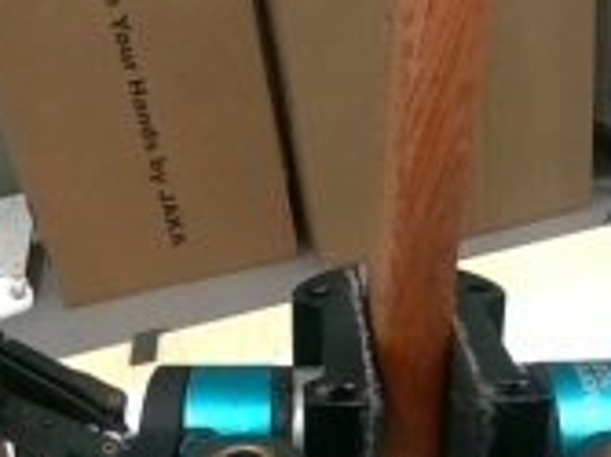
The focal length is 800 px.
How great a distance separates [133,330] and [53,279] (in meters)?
0.441

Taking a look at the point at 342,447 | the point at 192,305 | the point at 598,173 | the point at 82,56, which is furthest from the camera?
the point at 598,173

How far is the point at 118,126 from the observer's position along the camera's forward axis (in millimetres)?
1919

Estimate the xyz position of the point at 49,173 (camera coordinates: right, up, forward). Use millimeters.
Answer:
(-614, 129, 1935)

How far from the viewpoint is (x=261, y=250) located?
6.918 ft

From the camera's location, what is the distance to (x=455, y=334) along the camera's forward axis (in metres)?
0.091

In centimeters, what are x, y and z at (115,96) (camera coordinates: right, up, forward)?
(-44.2, 30.3, 189.4)

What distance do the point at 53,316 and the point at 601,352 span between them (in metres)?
1.778

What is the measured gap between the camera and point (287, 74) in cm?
186.9

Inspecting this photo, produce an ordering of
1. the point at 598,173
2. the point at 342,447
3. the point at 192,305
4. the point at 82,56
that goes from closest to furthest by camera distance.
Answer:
1. the point at 342,447
2. the point at 82,56
3. the point at 192,305
4. the point at 598,173

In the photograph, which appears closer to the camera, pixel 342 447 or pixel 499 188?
pixel 342 447

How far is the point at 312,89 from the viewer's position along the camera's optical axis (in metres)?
1.888

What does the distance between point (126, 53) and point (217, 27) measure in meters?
0.217

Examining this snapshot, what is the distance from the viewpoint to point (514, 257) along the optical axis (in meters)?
0.666

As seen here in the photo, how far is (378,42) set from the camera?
187.1cm

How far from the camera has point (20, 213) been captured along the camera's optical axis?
8.427ft

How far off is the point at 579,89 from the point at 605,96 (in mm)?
255

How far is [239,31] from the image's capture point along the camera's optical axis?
6.204 ft

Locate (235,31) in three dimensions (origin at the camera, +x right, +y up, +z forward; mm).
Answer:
(-160, 452, 1890)

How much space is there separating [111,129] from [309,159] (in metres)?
0.474

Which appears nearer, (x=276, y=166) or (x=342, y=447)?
(x=342, y=447)

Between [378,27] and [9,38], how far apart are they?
0.823m

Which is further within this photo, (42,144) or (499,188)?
(499,188)
